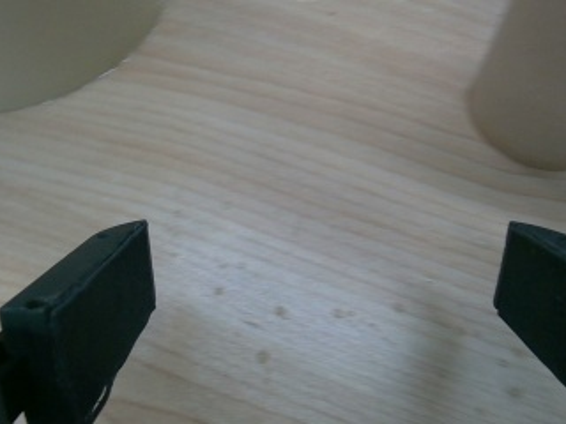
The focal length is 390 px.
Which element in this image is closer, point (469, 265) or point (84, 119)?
point (469, 265)

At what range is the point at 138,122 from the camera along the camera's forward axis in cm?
14.7

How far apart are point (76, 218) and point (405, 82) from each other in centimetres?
13.5

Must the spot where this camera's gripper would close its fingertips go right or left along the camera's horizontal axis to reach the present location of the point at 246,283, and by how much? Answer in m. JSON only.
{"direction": "left", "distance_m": 0.022}

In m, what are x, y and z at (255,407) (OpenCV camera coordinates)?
(-0.007, 0.052, 0.103)

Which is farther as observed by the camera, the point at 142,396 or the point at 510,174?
the point at 510,174

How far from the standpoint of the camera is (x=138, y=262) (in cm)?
8.3

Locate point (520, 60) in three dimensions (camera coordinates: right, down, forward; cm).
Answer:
(7.3, -4.7, 11.6)

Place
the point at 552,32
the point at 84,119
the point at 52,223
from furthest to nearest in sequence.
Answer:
the point at 84,119, the point at 52,223, the point at 552,32

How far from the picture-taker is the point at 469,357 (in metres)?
0.109

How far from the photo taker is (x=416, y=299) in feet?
0.383

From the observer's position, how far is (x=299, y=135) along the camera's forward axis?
0.145m

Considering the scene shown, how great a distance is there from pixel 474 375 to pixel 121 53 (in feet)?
0.566

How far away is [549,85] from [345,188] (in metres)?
0.068

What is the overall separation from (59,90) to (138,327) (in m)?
0.112

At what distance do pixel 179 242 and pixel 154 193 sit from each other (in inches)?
0.83

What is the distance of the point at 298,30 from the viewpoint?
0.172 m

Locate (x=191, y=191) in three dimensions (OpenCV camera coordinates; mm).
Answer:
(-31, -7, 133)

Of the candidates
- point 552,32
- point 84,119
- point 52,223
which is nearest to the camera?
point 552,32

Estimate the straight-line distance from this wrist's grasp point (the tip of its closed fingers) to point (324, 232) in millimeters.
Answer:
15

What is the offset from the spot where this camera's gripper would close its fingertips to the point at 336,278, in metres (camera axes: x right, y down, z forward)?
(0.006, 0.014, 0.007)

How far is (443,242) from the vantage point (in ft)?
0.411

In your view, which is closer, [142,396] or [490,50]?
[142,396]

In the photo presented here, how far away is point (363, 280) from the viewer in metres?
0.119

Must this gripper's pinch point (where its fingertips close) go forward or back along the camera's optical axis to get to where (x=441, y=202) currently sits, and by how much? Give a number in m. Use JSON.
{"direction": "forward", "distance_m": 0.020}

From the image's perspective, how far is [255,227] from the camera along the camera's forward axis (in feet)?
0.417

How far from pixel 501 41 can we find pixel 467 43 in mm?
51
